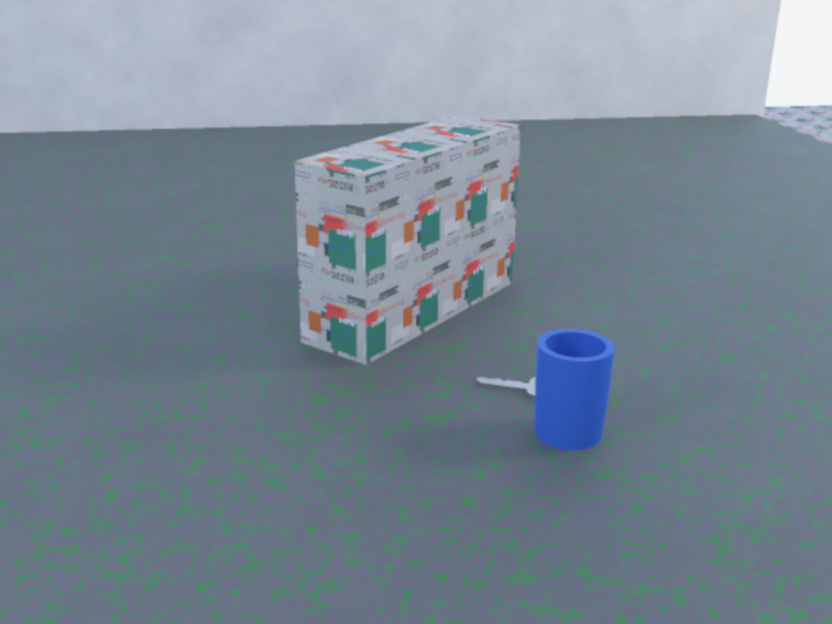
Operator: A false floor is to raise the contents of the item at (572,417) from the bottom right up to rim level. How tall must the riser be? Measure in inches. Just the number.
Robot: 2.0
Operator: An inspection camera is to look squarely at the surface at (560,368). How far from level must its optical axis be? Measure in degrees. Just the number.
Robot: 0
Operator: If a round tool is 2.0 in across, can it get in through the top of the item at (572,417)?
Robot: No.
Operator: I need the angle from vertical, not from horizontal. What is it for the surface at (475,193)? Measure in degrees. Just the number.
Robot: 0
